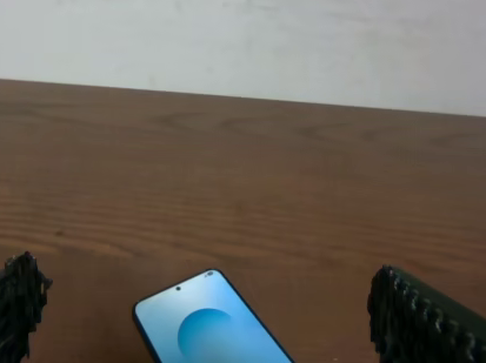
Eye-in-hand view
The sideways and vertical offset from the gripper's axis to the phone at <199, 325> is 0.4 cm left and 14.7 cm down.
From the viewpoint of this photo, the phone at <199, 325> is 25.7 cm away.
